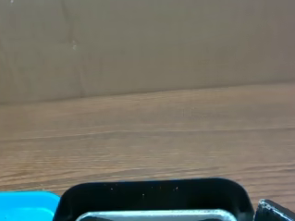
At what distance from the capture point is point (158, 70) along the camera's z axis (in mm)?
619

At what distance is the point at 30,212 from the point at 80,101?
325 millimetres

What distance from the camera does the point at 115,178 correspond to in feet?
1.319

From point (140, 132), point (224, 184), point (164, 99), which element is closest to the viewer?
point (224, 184)

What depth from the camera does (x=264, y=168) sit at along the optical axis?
1.306 ft

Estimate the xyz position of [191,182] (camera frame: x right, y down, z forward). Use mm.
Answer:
(44, 75, 324)

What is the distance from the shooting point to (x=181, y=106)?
57.3 cm

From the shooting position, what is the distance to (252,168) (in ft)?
1.310

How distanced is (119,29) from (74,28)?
0.295ft

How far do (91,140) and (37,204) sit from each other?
160mm

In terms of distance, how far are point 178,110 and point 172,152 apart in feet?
0.436

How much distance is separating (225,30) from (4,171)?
18.01 inches

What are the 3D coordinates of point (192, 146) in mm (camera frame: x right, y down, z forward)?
(65, 53, 454)

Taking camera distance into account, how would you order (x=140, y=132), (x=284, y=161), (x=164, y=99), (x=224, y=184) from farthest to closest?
(x=164, y=99)
(x=140, y=132)
(x=284, y=161)
(x=224, y=184)

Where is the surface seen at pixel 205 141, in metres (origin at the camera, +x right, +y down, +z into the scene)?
(0.084, 0.047, 0.462)

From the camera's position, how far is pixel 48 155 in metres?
0.459

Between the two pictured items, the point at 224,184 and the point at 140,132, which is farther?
the point at 140,132

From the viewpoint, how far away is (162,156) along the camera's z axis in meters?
0.436

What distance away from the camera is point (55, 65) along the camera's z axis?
614 mm

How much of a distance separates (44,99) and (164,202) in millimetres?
427

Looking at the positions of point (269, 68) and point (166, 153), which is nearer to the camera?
point (166, 153)

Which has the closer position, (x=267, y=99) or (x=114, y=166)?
(x=114, y=166)

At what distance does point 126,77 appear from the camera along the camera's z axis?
2.059 ft
